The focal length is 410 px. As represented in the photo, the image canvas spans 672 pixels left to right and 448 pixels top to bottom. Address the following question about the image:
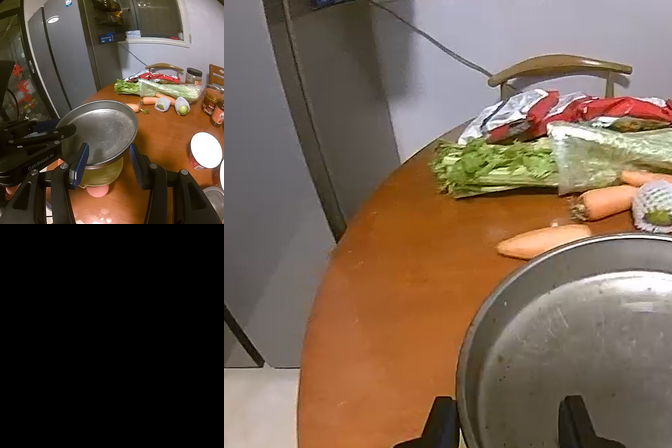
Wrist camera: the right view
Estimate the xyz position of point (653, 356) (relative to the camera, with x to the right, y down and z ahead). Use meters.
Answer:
(0.076, 0.048, 0.130)

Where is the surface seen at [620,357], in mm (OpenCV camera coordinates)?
(63, 49, 134)

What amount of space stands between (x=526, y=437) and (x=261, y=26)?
30.87 inches

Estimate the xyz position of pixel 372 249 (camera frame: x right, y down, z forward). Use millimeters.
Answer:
(-83, 27, 438)

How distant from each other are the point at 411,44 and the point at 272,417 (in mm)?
1292

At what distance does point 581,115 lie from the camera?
458 mm

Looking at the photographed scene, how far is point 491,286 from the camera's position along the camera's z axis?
360 mm

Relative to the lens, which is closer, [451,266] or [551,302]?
[551,302]

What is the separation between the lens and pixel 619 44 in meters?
1.224

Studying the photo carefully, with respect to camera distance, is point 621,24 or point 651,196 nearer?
point 651,196

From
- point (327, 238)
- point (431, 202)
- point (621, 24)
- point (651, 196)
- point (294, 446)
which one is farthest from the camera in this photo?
point (621, 24)

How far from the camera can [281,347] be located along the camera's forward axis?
1183 millimetres

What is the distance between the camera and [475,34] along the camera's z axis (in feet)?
4.140

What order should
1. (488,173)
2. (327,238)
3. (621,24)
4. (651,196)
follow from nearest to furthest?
(651,196) → (488,173) → (327,238) → (621,24)

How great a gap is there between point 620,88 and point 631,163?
107.3cm

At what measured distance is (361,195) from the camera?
3.675 ft

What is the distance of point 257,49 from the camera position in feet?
2.172

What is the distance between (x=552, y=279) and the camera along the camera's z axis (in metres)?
0.157

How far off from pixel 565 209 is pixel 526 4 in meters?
1.039

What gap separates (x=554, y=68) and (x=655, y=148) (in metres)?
0.963

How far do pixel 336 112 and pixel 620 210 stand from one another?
2.573ft

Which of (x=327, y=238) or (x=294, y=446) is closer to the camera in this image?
(x=327, y=238)

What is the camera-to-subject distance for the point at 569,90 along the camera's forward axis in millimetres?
1326
